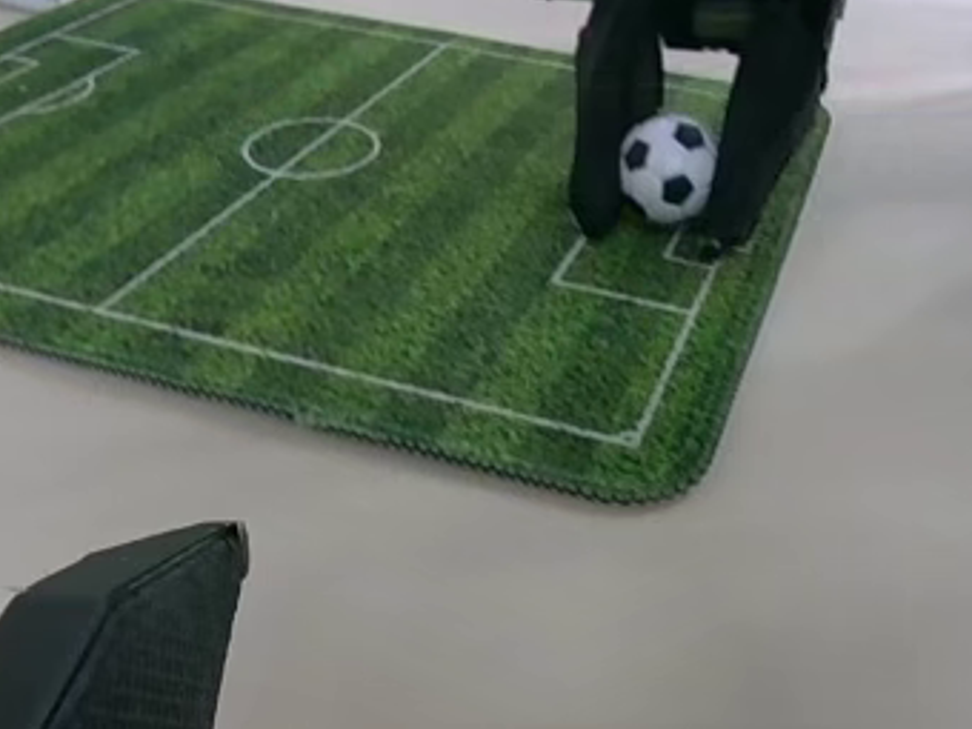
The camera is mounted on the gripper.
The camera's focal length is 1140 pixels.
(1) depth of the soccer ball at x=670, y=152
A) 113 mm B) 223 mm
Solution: B
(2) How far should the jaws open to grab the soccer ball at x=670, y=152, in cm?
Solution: 1.8 cm
